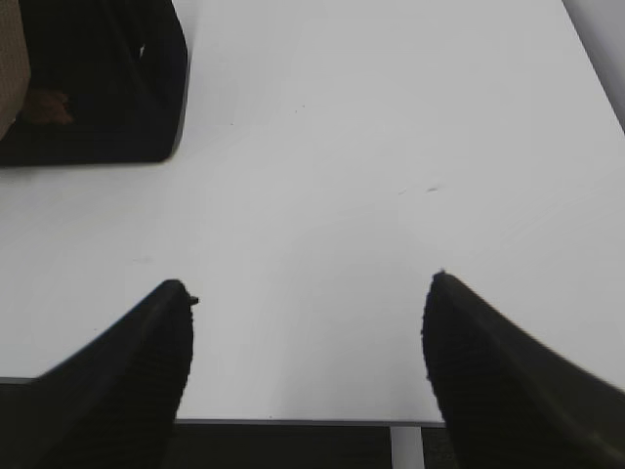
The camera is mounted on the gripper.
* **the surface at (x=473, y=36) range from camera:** 0.50m
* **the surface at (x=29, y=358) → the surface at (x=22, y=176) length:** 0.17m
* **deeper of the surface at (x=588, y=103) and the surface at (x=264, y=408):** the surface at (x=588, y=103)
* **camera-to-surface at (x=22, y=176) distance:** 0.42m
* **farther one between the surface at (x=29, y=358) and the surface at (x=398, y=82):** the surface at (x=398, y=82)
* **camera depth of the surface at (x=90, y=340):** 0.34m
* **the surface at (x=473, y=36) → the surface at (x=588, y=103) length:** 0.13m
